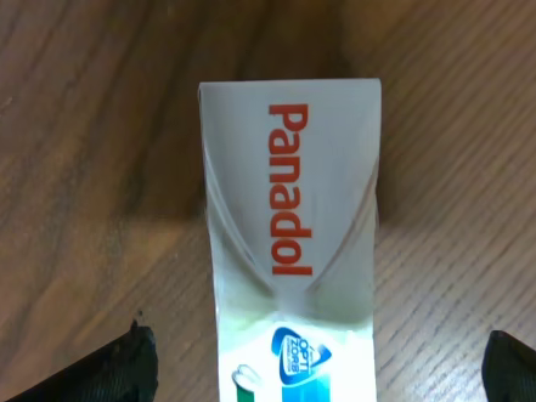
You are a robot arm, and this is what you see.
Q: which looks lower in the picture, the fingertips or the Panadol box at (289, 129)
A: the fingertips
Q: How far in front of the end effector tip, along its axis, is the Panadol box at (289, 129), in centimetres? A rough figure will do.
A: about 3 centimetres
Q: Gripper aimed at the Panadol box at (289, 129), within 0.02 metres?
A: no
